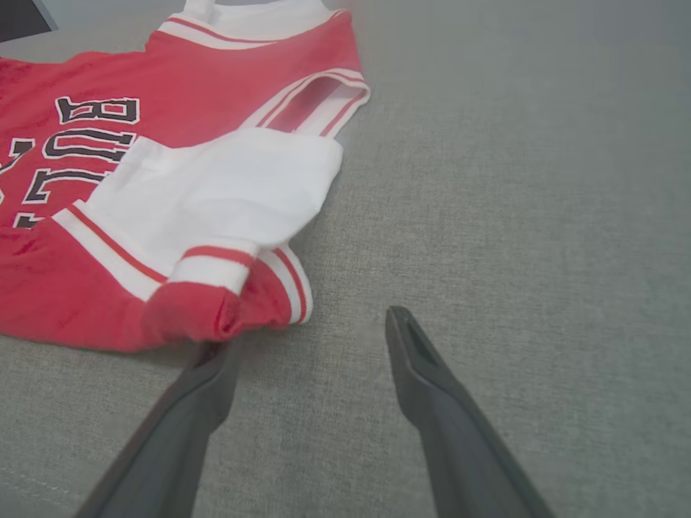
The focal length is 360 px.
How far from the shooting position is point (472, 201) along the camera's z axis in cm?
17.0

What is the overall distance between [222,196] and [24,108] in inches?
8.73

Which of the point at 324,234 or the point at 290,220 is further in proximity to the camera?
the point at 324,234

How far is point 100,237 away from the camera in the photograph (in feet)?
0.54

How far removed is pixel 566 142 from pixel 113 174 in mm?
238

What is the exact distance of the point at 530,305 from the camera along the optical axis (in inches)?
5.73

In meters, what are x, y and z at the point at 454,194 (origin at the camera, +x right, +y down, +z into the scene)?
(0.051, -0.030, 0.173)

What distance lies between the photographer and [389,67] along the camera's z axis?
234 millimetres

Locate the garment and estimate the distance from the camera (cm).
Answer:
(30, 252), 16.6 cm

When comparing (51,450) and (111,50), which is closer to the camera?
(51,450)

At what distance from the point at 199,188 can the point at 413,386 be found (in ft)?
0.42

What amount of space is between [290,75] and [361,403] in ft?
0.62

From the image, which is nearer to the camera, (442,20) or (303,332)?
(303,332)

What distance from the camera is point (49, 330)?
156 mm

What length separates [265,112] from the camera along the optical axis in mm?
199

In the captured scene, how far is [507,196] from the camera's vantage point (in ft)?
0.56

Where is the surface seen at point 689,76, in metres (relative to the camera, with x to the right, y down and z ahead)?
(0.195, -0.104, 0.210)

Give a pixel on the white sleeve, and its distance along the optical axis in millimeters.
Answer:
(224,187), 156 millimeters

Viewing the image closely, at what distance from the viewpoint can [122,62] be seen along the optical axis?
25.4cm
